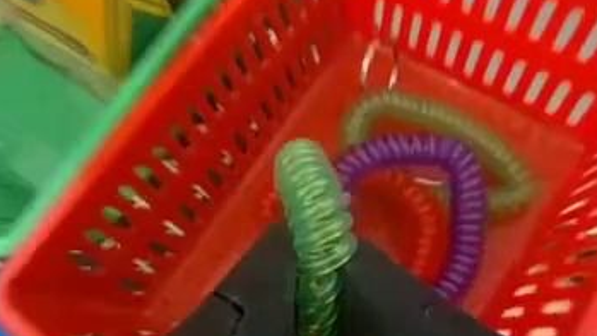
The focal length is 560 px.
- viewer distance to the red basket @ x=543, y=30 (cm): 15.9
- the spot at x=33, y=115 to the red basket @ x=543, y=30 straight line (cm): 17.9
- sensor-to-spot at x=313, y=311 distance (cm): 9.1
- the spot at x=568, y=323-to-spot at x=286, y=114 depth gap (cm): 7.7
